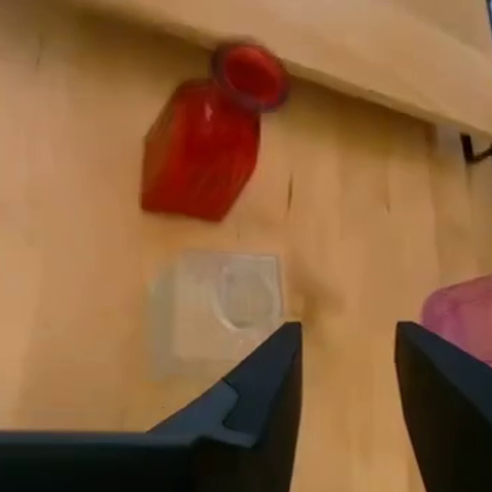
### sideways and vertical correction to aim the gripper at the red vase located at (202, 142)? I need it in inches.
left: 2.4 in, then up: 1.3 in

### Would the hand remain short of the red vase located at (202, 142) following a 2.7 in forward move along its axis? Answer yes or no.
yes

